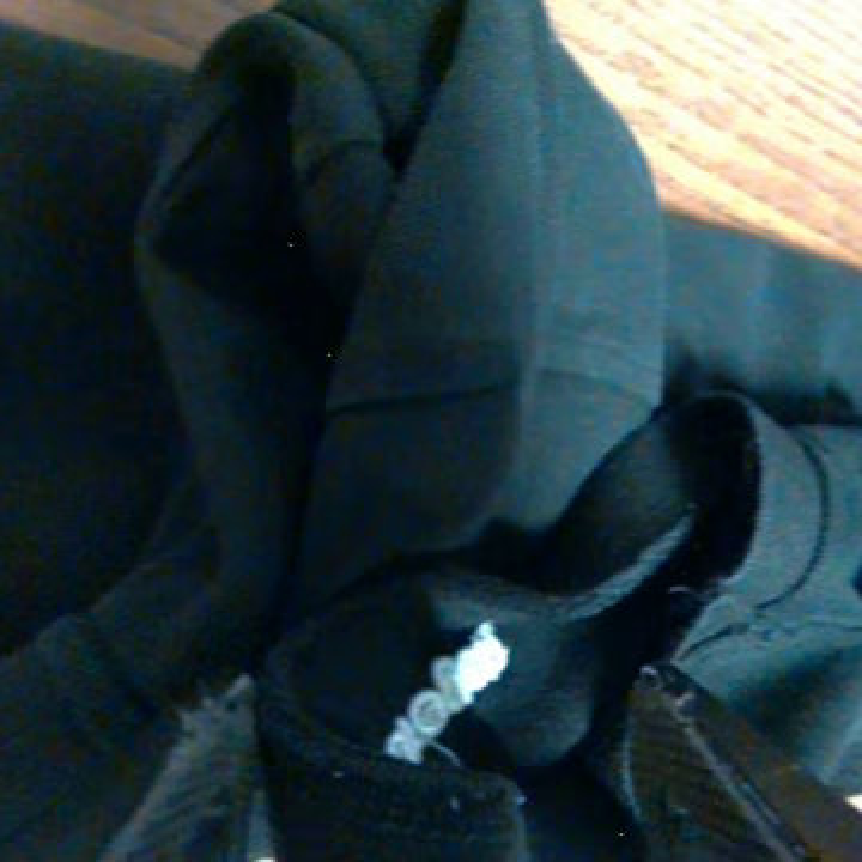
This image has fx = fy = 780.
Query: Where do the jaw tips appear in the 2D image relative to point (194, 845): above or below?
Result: Above
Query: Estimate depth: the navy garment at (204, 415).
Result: 0.127 m
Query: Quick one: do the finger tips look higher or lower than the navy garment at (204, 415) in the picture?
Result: Lower
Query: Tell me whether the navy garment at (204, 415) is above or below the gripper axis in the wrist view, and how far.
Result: Up 0.019 m
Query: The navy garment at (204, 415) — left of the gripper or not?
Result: Yes
